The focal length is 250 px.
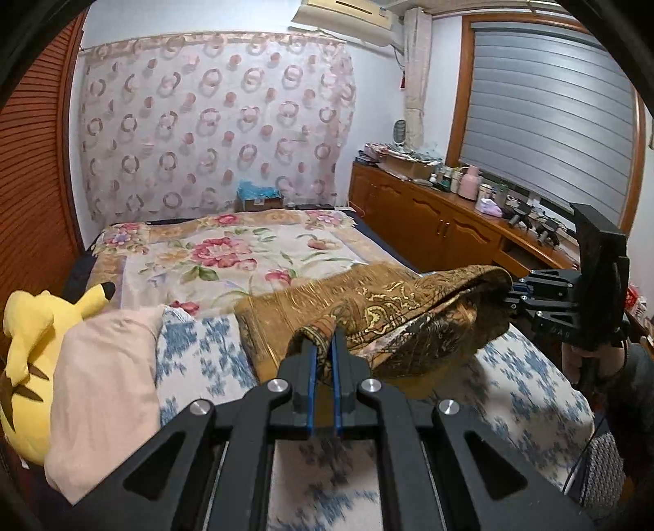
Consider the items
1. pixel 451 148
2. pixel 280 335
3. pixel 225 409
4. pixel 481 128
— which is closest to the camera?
pixel 225 409

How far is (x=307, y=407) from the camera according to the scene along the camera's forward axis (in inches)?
2.83

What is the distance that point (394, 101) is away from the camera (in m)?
1.922

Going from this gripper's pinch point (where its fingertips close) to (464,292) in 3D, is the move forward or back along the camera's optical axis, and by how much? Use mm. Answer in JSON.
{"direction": "forward", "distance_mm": 40}

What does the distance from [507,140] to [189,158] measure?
227.8 cm

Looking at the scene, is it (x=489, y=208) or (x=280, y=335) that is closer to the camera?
(x=280, y=335)

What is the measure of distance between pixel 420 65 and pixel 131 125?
89.92 inches

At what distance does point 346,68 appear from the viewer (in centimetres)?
158.1

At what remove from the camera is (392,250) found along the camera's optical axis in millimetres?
1205

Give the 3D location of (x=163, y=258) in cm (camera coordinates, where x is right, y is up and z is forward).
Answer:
(-65.8, 5.8, 88.2)

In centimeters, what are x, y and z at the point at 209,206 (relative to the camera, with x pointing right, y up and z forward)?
(-89.2, 50.8, 176.8)

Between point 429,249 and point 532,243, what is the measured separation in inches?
27.11

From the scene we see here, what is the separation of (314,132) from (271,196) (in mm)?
634

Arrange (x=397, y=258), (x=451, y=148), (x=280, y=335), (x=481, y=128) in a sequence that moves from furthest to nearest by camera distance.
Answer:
(x=451, y=148) > (x=481, y=128) > (x=397, y=258) > (x=280, y=335)

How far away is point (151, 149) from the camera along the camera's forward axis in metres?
1.327

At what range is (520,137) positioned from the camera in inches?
44.76

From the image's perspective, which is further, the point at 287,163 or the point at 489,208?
the point at 287,163

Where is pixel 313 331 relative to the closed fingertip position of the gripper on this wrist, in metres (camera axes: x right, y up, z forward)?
(-0.005, 0.006, -0.012)

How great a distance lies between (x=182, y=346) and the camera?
0.858 feet

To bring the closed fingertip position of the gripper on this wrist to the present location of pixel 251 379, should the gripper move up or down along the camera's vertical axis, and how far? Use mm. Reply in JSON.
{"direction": "down", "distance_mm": 80}

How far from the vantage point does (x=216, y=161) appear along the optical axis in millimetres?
1625

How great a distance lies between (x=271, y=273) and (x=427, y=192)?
3.783 feet

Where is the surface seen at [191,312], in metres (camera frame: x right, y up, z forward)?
(-0.389, -0.117, 0.661)

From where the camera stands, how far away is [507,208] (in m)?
1.222

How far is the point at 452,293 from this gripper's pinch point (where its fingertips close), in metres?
0.099

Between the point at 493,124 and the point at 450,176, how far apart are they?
22.27 inches
